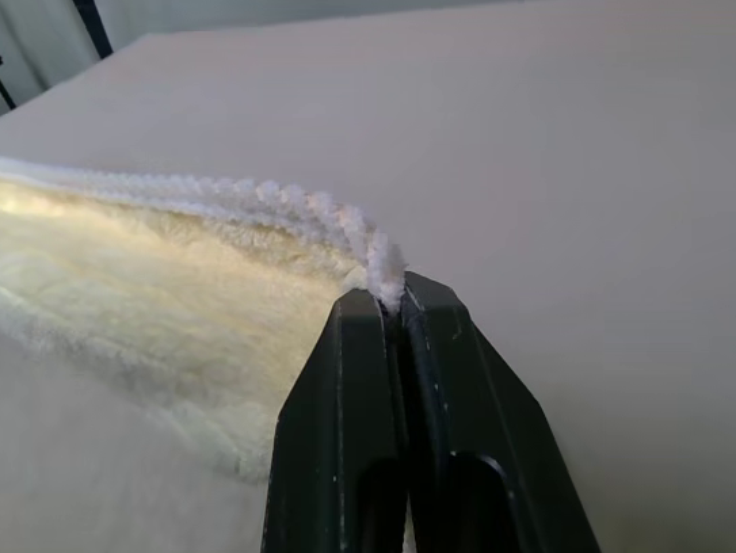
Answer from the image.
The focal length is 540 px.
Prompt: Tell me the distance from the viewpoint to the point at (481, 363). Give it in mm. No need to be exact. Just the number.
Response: 69

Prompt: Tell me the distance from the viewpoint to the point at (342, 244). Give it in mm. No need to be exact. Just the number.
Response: 97

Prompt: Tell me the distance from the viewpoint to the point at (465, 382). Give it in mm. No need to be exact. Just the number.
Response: 66

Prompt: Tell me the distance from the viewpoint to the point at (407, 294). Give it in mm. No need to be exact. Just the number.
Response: 85

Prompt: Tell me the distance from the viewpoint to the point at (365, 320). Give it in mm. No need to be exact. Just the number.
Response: 78

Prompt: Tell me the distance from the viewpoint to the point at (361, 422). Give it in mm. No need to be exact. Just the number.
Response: 62

